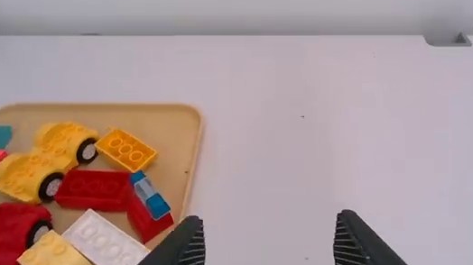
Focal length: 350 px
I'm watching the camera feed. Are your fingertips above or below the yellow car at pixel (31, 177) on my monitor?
Below.

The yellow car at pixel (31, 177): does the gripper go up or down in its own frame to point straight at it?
Down.

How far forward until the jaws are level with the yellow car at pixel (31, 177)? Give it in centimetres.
About 19.8 centimetres.

